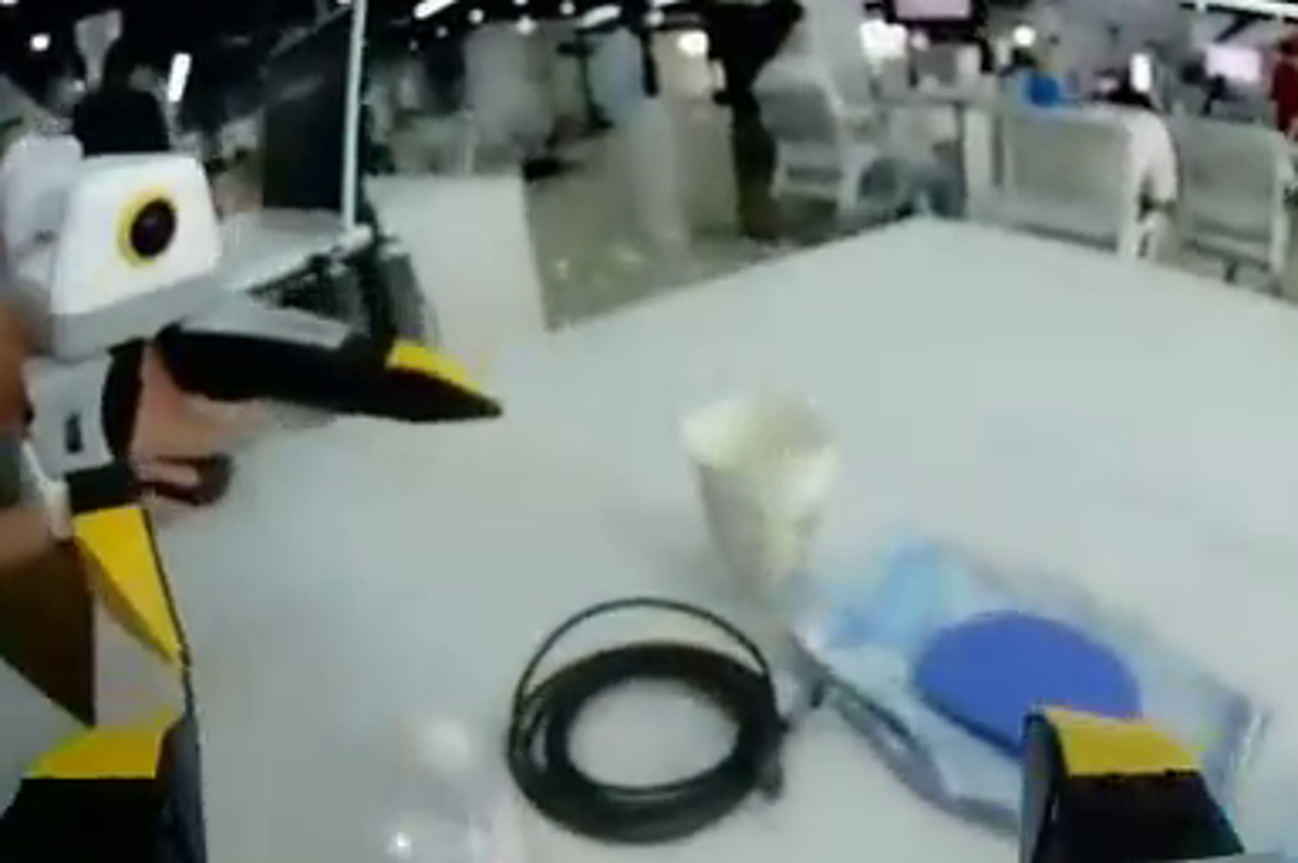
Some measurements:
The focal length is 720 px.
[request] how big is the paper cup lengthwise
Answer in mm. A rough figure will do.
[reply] 90
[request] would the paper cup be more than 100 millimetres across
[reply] No
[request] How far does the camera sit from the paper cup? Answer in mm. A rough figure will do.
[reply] 353
